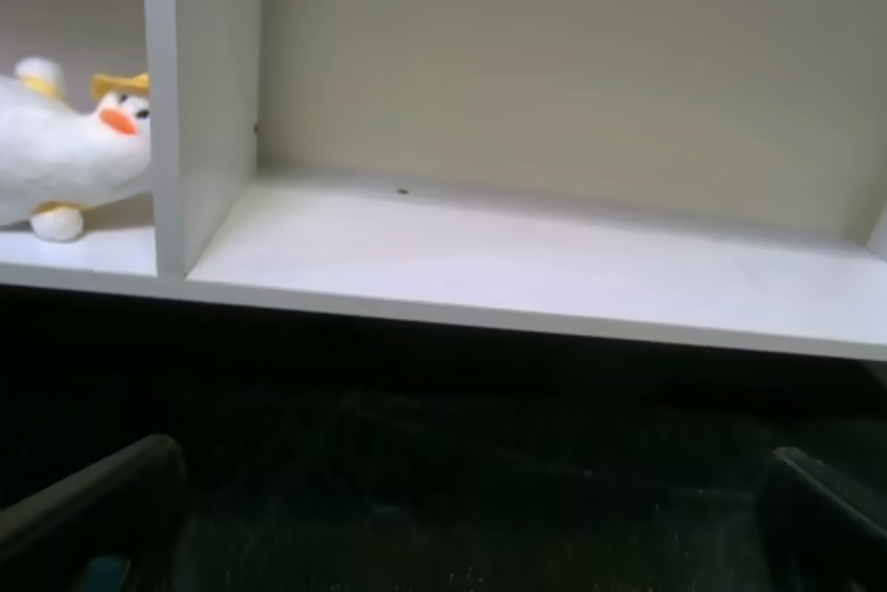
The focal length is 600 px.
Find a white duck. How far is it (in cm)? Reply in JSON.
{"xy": [17, 160], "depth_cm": 29.2}
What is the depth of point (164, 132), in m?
0.281
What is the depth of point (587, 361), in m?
0.467
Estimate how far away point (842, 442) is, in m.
0.424
